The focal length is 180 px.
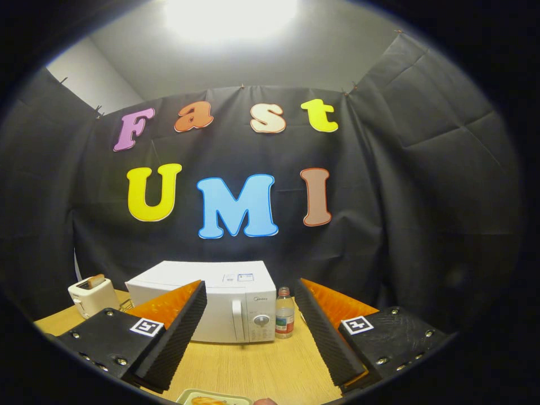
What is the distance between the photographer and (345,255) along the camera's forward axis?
771mm

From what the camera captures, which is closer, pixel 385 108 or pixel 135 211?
pixel 385 108

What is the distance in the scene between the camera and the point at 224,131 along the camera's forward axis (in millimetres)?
844

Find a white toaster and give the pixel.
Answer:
(92, 295)

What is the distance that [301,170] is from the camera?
834 millimetres

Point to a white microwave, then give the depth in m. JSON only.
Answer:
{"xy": [225, 301], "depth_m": 0.355}

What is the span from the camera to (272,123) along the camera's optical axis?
34.18 inches

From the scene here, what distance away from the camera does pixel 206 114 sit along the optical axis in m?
0.87

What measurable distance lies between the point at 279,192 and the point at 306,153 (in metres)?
0.26

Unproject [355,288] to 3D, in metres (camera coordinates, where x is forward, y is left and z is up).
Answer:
(0.724, -0.420, -0.463)

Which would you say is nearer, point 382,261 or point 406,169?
point 406,169

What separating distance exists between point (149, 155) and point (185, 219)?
1.518 ft

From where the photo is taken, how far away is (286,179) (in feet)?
2.71

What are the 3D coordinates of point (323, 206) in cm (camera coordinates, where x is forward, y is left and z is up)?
(81.6, -24.5, -2.0)

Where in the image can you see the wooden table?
(248, 365)

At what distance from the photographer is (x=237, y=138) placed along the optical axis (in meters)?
0.84

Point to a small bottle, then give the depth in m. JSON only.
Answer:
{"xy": [284, 320], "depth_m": 0.397}

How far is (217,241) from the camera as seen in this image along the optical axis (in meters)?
0.77

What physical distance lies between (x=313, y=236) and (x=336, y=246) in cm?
12.2

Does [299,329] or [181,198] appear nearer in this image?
[299,329]

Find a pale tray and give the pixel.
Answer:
(214, 398)

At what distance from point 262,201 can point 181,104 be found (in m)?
0.84
